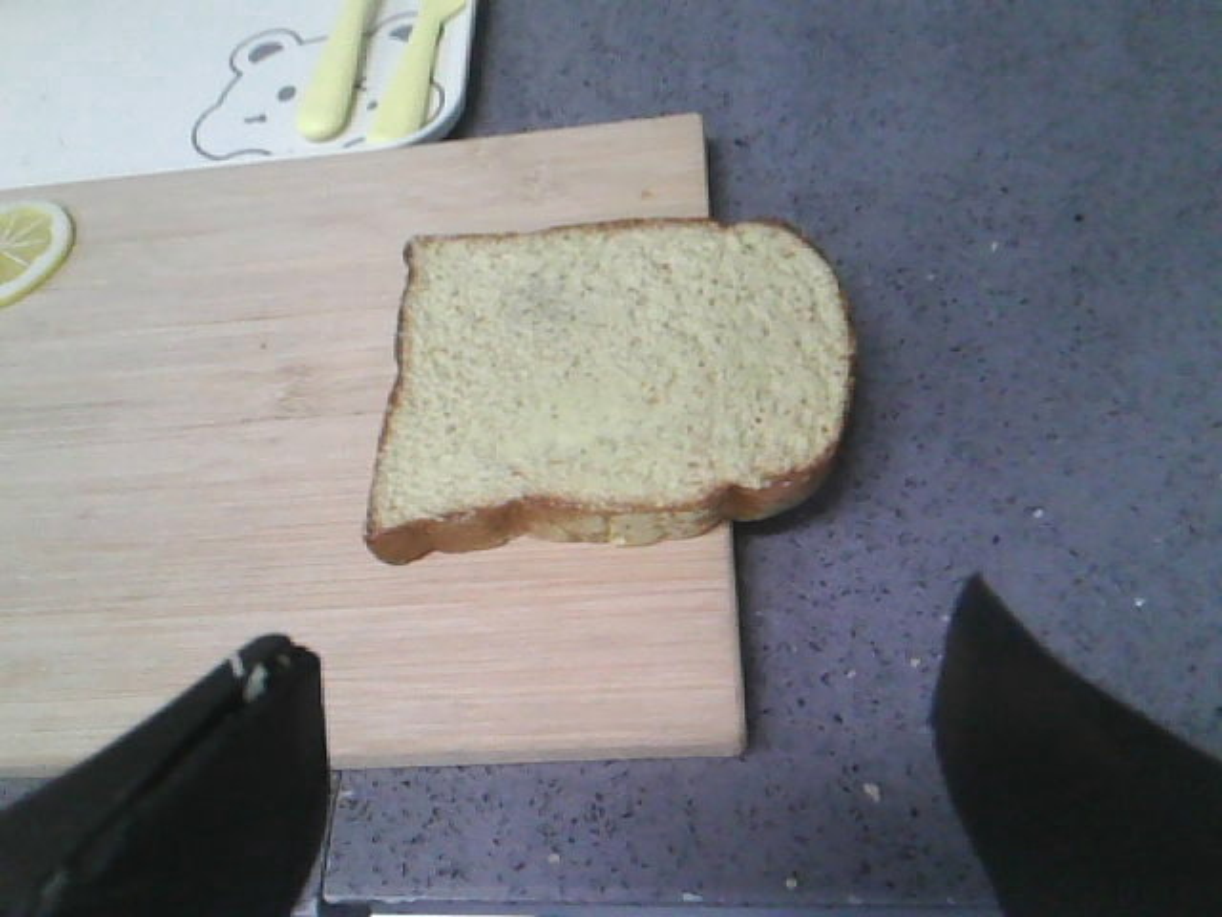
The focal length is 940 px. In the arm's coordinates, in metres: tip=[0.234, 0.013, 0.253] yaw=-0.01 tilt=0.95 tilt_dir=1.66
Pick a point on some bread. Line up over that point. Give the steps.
Bread: at (625, 383)
Spot straight below the gripper: (716, 879)
Error right in the image ~ -0.014 m
Error up in the image ~ 0.129 m
Image right, in the arm's axes = (cos(yaw), sin(yaw)) = (cos(-0.01), sin(-0.01)) = (1.000, -0.010)
Image up, in the arm's axes = (-sin(yaw), cos(yaw)) = (0.010, 1.000)
Move = error right * image right + error up * image up = -0.014 * (1.000, -0.010) + 0.129 * (0.010, 1.000) = (-0.013, 0.129) m
Goal = tip + move = (0.234, 0.013) + (-0.013, 0.129) = (0.221, 0.142) m
Distance to move = sqrt((-0.013)**2 + 0.129**2) = 0.130 m
Lined up before moving (within 0.02 m)? 0.130 >= 0.02, so no
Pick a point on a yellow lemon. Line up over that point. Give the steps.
Yellow lemon: at (35, 228)
Spot straight below the gripper: (716, 879)
Error right in the image ~ -0.249 m
Error up in the image ~ 0.242 m
Image right, in the arm's axes = (cos(yaw), sin(yaw)) = (cos(-0.01), sin(-0.01)) = (1.000, -0.010)
Image up, in the arm's axes = (-sin(yaw), cos(yaw)) = (0.010, 1.000)
Move = error right * image right + error up * image up = -0.249 * (1.000, -0.010) + 0.242 * (0.010, 1.000) = (-0.247, 0.244) m
Goal = tip + move = (0.234, 0.013) + (-0.247, 0.244) = (-0.013, 0.257) m
Distance to move = sqrt((-0.247)**2 + 0.244**2) = 0.347 m
Lined up before moving (within 0.02 m)? 0.347 >= 0.02, so no
